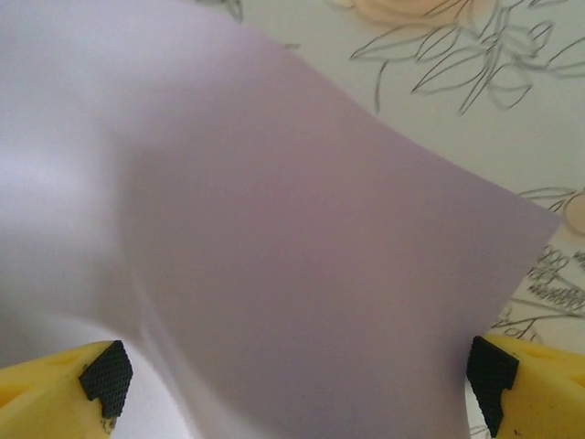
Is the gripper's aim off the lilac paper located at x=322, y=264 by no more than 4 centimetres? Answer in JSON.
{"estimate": true}
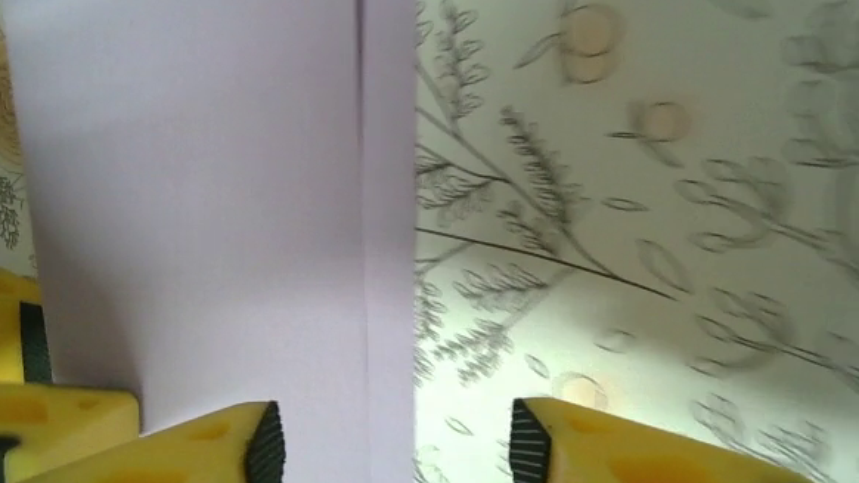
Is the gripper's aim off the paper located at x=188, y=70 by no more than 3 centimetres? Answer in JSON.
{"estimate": false}
